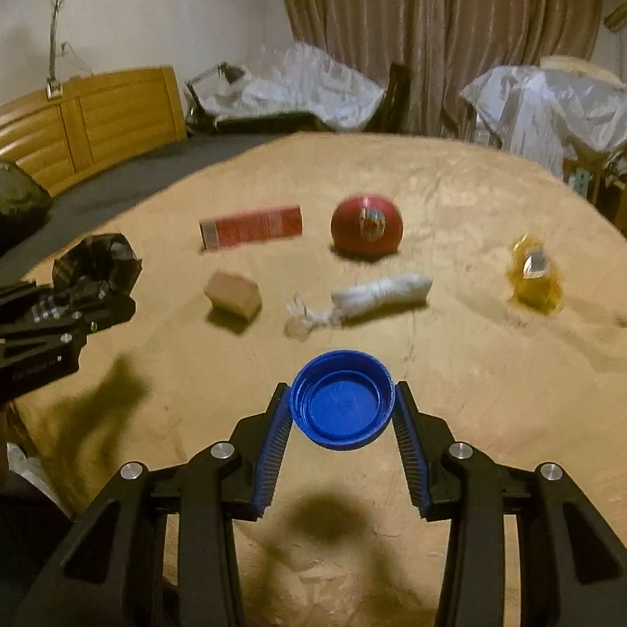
**Which side of the yellow wrapper needs a block so the red ball can't slide sideways into it, left or right, from the camera's view?**
Left.

**To have a horizontal scan of the image reach the blue bottle cap at (343, 405) only after the yellow wrapper, should it begin at the left or right edge?**
Right.

**If the red ball and the blue bottle cap at (343, 405) were slid sideways until both sat on one line of sight from the camera, which would block the view of the other, the red ball or the blue bottle cap at (343, 405)?**
The blue bottle cap.

**If the blue bottle cap at (343, 405)'s image x-coordinate (increasing rightward) were mistakenly reported using the tan block at (233, 295)'s, would the value be too large or too small?**
Too small.

**Which wording, closer to or farther from, turns 'the blue bottle cap at (343, 405) is ___ the lens than the red ball' into a correct statement?**
Closer to.

